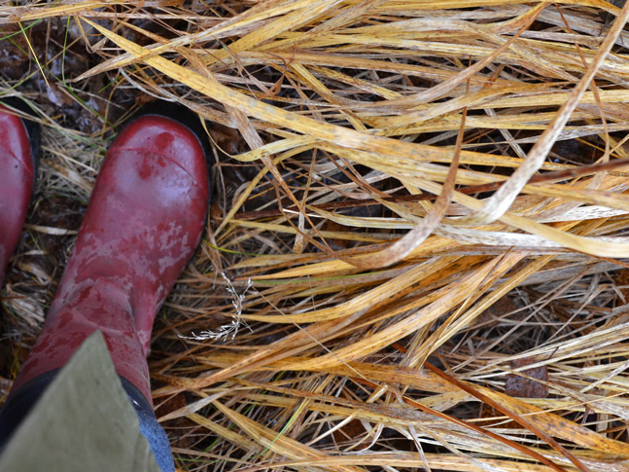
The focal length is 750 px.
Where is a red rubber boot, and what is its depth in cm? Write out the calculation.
Pixel: (129, 249)
Endpoints: (18, 387), (180, 123)
Size in the image = √((180 - 18)² + (387 - 123)²) = 310 px
Actual size ≈ 25.0 cm
Distance = focal length · actual size / size in the image = 750 · 25.0 / 310 = 60.5 cm
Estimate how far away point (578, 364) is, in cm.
54.9
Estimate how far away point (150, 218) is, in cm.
61.1
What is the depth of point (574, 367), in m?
0.539
